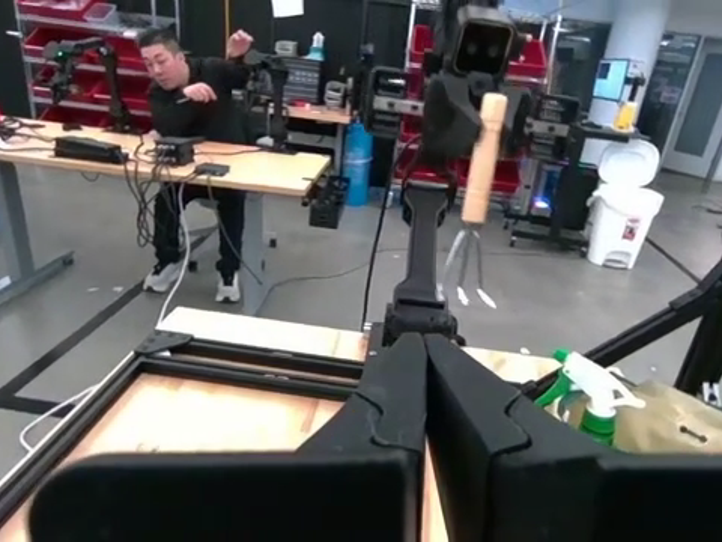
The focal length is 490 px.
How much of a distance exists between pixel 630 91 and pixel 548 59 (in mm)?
934

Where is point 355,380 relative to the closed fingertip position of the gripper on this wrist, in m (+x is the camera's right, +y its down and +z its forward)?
(-0.021, 0.135, 0.583)

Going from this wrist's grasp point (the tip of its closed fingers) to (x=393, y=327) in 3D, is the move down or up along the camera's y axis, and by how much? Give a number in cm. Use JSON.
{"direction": "down", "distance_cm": 4.9}

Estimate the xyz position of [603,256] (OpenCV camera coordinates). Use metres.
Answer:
(1.837, -0.108, 3.598)

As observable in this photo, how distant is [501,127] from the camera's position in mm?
348

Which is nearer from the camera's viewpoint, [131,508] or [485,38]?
[131,508]

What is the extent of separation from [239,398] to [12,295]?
2381 mm

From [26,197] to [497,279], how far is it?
345.0cm

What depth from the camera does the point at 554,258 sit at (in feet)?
12.101

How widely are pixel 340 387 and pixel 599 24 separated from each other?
4.907m

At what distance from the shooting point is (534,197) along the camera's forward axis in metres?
4.104

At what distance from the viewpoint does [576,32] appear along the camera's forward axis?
4.360 metres

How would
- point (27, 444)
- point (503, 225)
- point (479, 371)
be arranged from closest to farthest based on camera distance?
1. point (479, 371)
2. point (27, 444)
3. point (503, 225)

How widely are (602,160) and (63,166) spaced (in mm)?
3414

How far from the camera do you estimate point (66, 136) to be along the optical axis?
81.67 inches

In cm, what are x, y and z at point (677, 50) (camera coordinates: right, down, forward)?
(319.1, -222.1, 475.4)

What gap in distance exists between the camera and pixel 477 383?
7.8 cm

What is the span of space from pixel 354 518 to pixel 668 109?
6091 mm

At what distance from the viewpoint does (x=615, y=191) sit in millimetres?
3471

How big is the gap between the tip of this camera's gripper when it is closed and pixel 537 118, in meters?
0.374

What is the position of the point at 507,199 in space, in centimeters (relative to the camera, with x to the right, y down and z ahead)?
(135.4, -65.8, 444.4)

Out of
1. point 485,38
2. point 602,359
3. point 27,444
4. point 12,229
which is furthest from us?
point 12,229

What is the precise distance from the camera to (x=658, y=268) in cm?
370.5

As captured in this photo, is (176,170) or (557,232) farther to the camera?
(557,232)

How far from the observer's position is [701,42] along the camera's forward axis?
4705 mm

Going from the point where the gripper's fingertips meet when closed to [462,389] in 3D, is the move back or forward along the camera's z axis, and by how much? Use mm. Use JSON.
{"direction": "back", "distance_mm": 33}

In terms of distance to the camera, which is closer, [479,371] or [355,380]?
[479,371]
